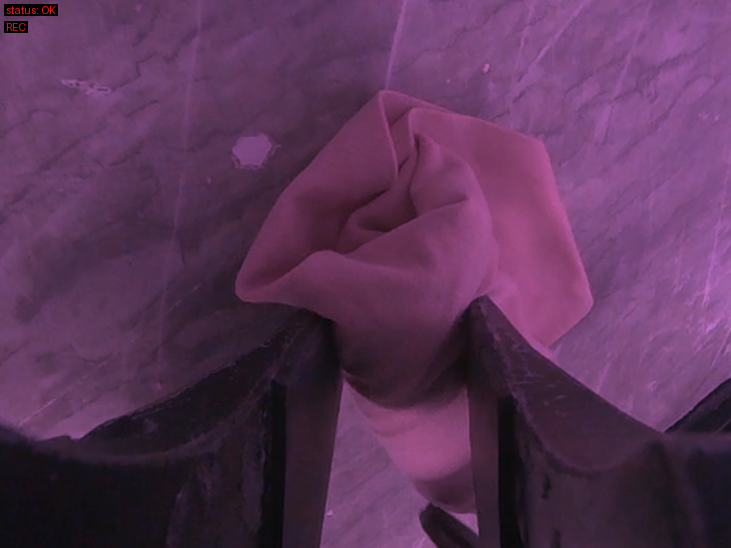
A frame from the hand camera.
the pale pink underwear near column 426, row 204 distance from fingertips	2.5 cm.
